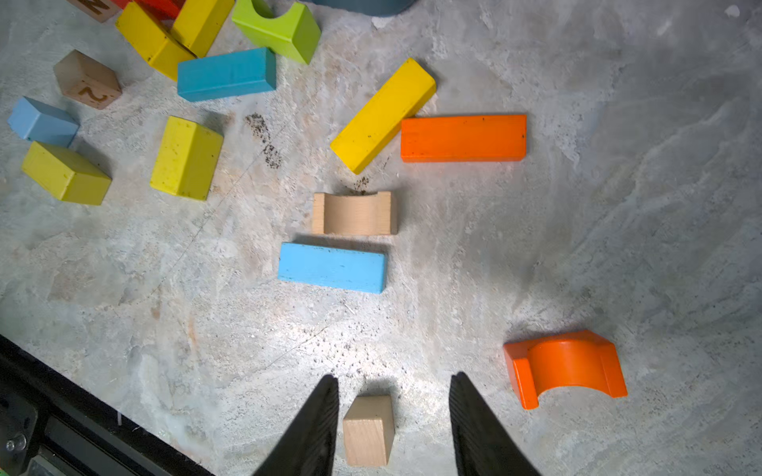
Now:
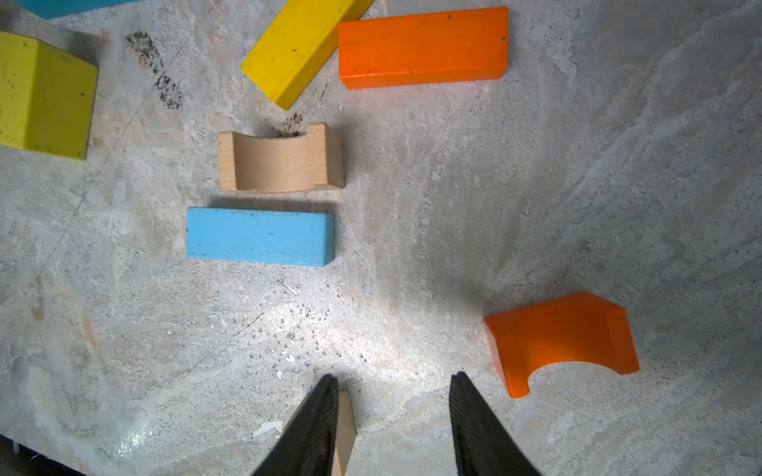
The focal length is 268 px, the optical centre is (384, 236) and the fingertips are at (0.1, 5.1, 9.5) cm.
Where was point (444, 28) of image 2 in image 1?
[479, 127]
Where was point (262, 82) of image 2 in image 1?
[344, 157]
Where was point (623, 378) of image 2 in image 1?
[620, 405]
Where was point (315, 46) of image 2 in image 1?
[384, 134]
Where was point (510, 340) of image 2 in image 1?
[523, 363]
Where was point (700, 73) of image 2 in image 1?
[678, 165]
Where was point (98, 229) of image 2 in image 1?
[209, 252]
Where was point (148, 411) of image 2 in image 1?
[229, 399]
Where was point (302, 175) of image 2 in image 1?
[367, 224]
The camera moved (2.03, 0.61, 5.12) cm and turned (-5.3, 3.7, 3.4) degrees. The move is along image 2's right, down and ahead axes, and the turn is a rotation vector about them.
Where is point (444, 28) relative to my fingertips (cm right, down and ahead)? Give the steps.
Match in image 1: (479, 127)
Lens distortion: small
With the camera's turn undone = (479, 127) rotated by (5.3, -3.7, -3.4) degrees = (456, 94)
Disparity in y = 94 − 28 = 66 px
Pixels from centre = 94 − 236 = -142 px
Depth = (focal length × move down − pixels from centre × move ahead) ÷ disparity = (268 × 0.61 − (-142) × 5.12) ÷ 66 = (163.48 − (-727.04)) ÷ 66 = 890.52 ÷ 66 = 13.5 cm
Right of the camera ≈ 3.0 cm
Down from the camera ≈ -9.8 cm
Offset = (right, down, depth) − fingertips = (3.0, -9.8, 13.5) − (0.1, 5.1, 9.5) = (2.9, -14.9, 4.0) cm
Between the fingers? no
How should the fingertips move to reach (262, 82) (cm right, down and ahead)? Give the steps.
Match in image 1: (344, 157)
Lens distortion: small
With the camera's turn undone = (344, 157) rotated by (5.3, -3.7, -3.4) degrees = (319, 131)
Disparity in x = 319 − 262 = 57 px
Pixels from centre = 319 − 384 = -65 px
Depth = (focal length × move right − pixels from centre × move ahead) ÷ disparity = (268 × 2.03 − (-65) × 5.12) ÷ 57 = (544.04 − (-332.8)) ÷ 57 = 876.84 ÷ 57 = 15.4 cm
Right of the camera ≈ -7.0 cm
Down from the camera ≈ -8.2 cm
Offset = (right, down, depth) − fingertips = (-7.0, -8.2, 15.4) − (0.1, 5.1, 9.5) = (-7.1, -13.3, 5.9) cm
Between the fingers? no
